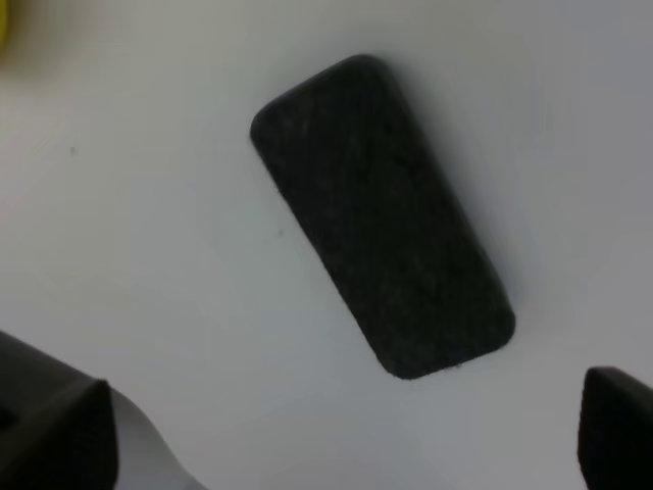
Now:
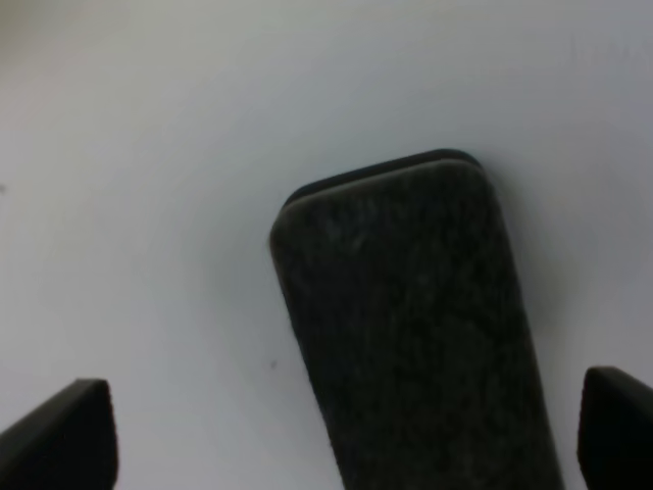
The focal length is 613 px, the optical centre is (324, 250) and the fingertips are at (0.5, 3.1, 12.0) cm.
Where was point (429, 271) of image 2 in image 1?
[355, 135]
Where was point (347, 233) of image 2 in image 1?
[296, 121]
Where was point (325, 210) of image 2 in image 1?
[280, 109]
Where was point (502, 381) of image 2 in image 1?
[422, 198]
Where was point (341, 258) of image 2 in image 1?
[297, 138]
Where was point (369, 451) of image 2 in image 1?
[351, 267]
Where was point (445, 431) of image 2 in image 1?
[396, 243]
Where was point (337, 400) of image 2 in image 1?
[321, 235]
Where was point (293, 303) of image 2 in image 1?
[275, 175]
